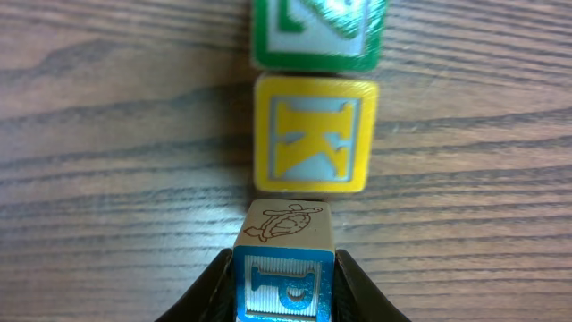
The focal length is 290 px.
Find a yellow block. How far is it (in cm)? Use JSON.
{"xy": [315, 113], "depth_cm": 7.2}
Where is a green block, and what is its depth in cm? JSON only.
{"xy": [316, 35], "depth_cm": 6.6}
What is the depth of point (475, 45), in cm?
9.7
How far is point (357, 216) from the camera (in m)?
0.12
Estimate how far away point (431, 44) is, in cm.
9.6
